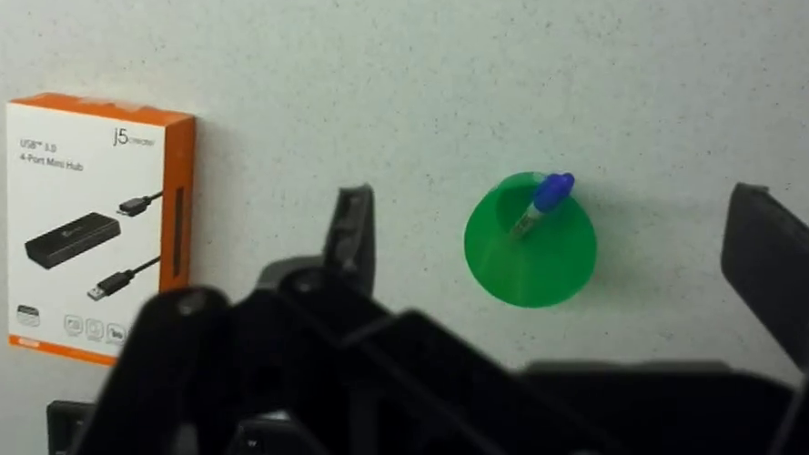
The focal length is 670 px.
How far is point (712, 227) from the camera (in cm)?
45.8
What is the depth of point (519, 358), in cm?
50.3
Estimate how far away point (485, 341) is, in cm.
50.5
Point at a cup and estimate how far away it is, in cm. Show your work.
Location: (528, 267)
Edge pixels: (503, 179), (554, 305)
Size in pixels = √((554 − 503)² + (305 − 179)²) = 136 px
Actual size ≈ 8.2 cm
Depth = focal length × actual size ÷ size in pixels = 670 × 8.2 ÷ 136 = 40.4 cm
